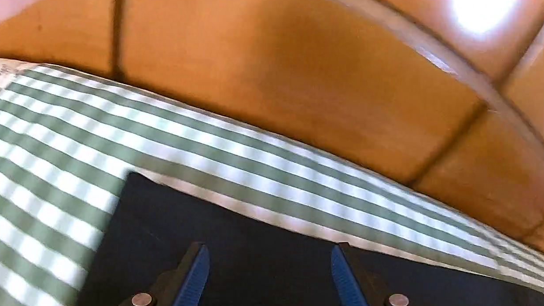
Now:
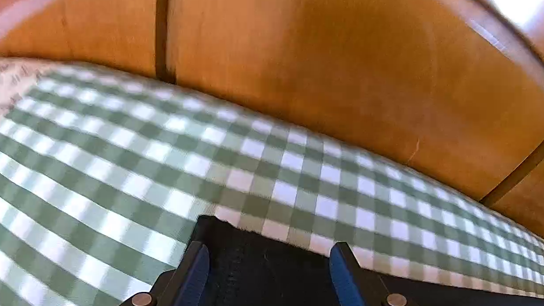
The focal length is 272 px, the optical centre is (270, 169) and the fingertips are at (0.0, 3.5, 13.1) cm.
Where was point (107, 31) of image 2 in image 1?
[71, 34]
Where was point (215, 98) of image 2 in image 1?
[159, 95]
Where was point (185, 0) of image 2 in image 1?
[135, 12]
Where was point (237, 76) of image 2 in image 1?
[180, 77]
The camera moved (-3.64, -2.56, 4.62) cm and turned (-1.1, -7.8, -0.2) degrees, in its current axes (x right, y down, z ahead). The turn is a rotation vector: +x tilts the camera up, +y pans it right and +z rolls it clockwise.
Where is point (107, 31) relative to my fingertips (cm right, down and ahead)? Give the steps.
In image 1: (71, 34)
Lens distortion: too large to triangulate
Depth: about 19.9 cm
Right of the camera: about -15.5 cm
Down from the camera: about -13.2 cm
Offset = (right, down, depth) - fingertips = (-15.5, -13.2, 19.9) - (0.0, 3.5, 13.1) = (-15.5, -16.7, 6.8) cm
Between the fingers? no
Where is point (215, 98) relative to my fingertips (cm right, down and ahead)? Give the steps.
In image 1: (159, 95)
Lens distortion: too large to triangulate
Depth: about 23.1 cm
Right of the camera: about -4.9 cm
Down from the camera: about -6.3 cm
Offset = (right, down, depth) - fingertips = (-4.9, -6.3, 23.1) - (0.0, 3.5, 13.1) = (-4.9, -9.8, 10.0) cm
Between the fingers? no
